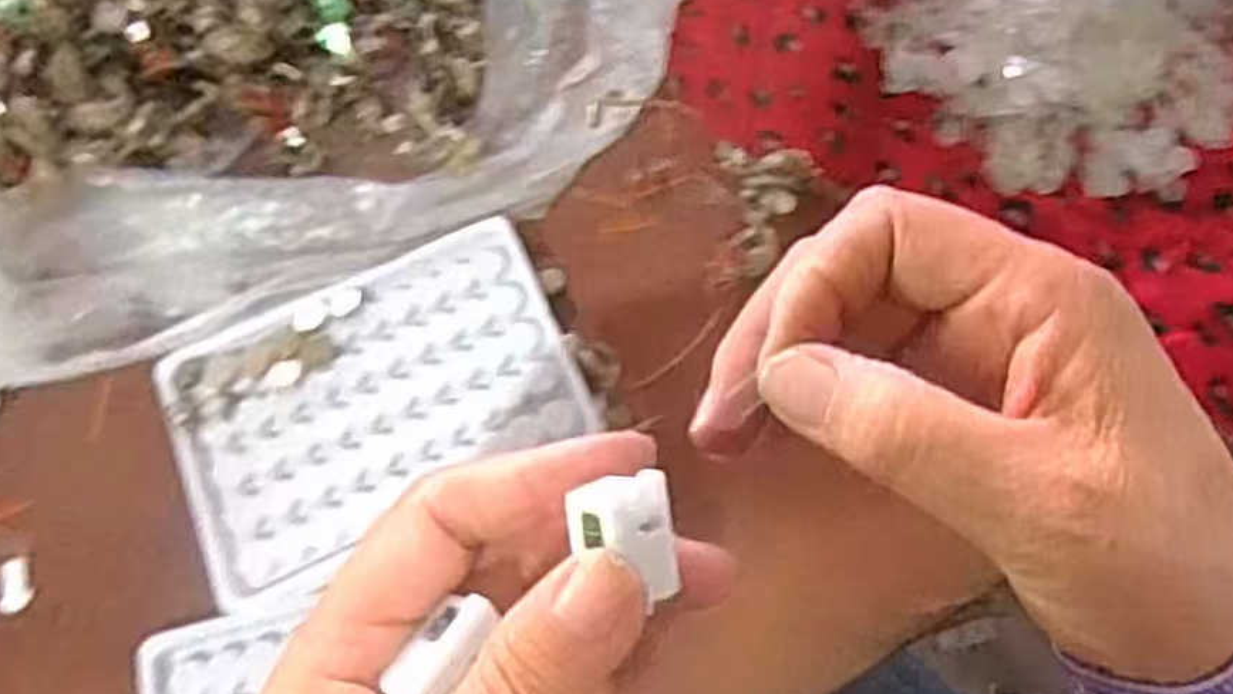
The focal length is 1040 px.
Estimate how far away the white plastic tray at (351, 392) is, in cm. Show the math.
Endpoints: (185, 496), (562, 330)
True size ≈ 14.2 cm
Size in the image = √((562 - 185)² + (496 - 330)²) = 412 px
Distance = focal length · true size / size in the image = 1040 · 14.2 / 412 = 35.8 cm
